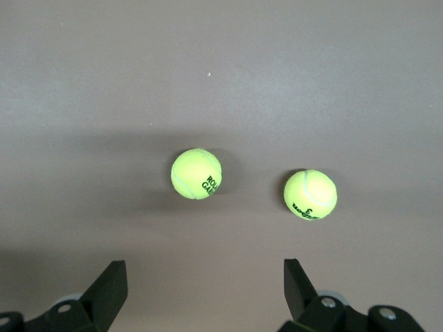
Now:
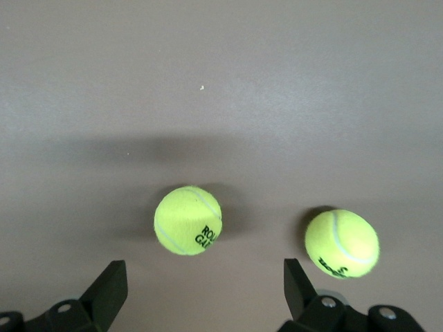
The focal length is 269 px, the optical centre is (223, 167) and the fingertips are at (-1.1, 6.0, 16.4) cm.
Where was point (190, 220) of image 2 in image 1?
[198, 171]
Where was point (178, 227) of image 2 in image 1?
[189, 176]
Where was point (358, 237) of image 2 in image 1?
[321, 187]
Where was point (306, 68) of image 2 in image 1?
[289, 61]
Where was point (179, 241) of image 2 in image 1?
[190, 186]
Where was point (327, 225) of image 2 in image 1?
[299, 180]
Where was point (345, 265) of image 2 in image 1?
[311, 207]
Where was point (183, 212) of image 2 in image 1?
[193, 165]
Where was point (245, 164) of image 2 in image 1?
[240, 135]
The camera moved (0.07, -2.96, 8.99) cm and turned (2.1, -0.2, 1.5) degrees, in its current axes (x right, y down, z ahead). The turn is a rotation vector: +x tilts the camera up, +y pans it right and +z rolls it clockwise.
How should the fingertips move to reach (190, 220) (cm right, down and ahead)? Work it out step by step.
Match in image 1: (198, 171)
Lens distortion: small
Without the rotation = (198, 171) rotated by (-2.1, 0.2, -1.5) degrees = (199, 182)
Shift in y = 182 - 220 = -38 px
Pixels from centre = 182 - 167 = 15 px
Depth = (focal length × move down - pixels from centre × move ahead) / shift = (269 × (-2.96) - 15 × 8.99) / (-38) = (-796.24 - 134.85) / (-38) = -931.09 / (-38) = 24.5 cm
Right of the camera = (x - centre x) × depth / focal length = (190 - 223) × 24.5 / 269 = -3.0 cm
Down from the camera = (y - centre y) × depth / focal length = (220 - 167) × 24.5 / 269 = 4.8 cm
Offset = (right, down, depth) - fingertips = (-3.0, 4.8, 24.5) - (-1.1, 6.0, 16.4) = (-1.9, -1.2, 8.1) cm
Is that point where the fingertips would close? no
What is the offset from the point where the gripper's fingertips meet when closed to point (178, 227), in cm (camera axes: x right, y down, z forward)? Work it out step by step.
Match in image 1: (189, 176)
Lens distortion: small
Without the rotation = (189, 176) rotated by (-2.1, 0.2, -1.5) degrees = (190, 187)
Shift in y = 187 - 227 = -40 px
Pixels from centre = 187 - 167 = 20 px
Depth = (focal length × move down - pixels from centre × move ahead) / shift = (269 × (-2.96) - 20 × 8.99) / (-40) = (-796.24 - 179.8) / (-40) = -976.04 / (-40) = 24.4 cm
Right of the camera = (x - centre x) × depth / focal length = (178 - 223) × 24.4 / 269 = -4.1 cm
Down from the camera = (y - centre y) × depth / focal length = (227 - 167) × 24.4 / 269 = 5.4 cm
Offset = (right, down, depth) - fingertips = (-4.1, 5.4, 24.4) - (-1.1, 6.0, 16.4) = (-3.0, -0.6, 8.0) cm
Is that point where the fingertips would close? no
